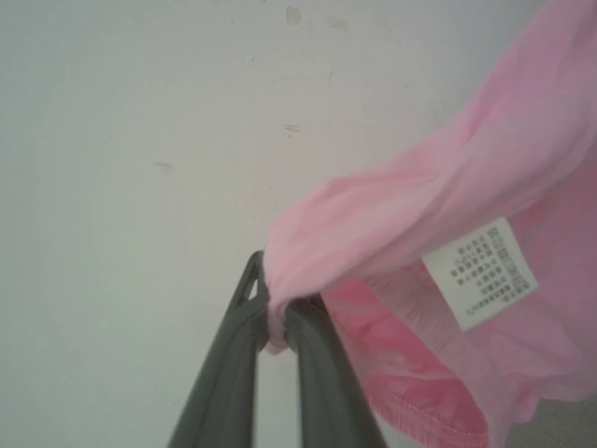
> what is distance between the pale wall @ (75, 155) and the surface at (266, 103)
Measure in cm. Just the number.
17.6
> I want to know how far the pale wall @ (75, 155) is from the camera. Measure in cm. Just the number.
25.3
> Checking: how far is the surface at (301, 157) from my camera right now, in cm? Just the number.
29.3
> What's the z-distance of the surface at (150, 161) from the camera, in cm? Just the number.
26.5
